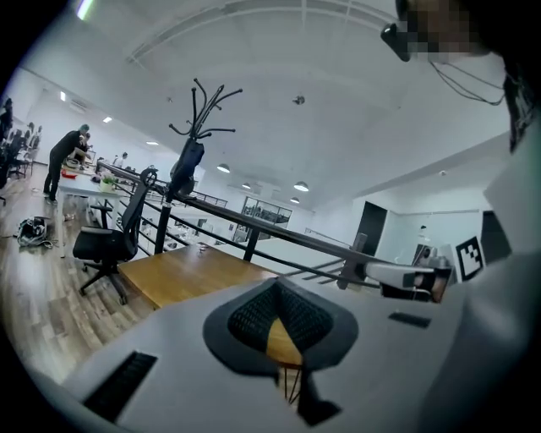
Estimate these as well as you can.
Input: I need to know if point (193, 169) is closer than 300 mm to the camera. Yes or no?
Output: No.
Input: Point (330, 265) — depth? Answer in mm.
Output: Approx. 2273 mm.
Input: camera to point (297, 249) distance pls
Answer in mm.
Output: Approx. 2377 mm.
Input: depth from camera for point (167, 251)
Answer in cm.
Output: Approx. 56.4 cm.
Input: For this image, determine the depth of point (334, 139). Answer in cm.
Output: Approx. 288.7 cm.
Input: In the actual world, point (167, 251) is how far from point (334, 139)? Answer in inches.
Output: Approx. 153.0 in.
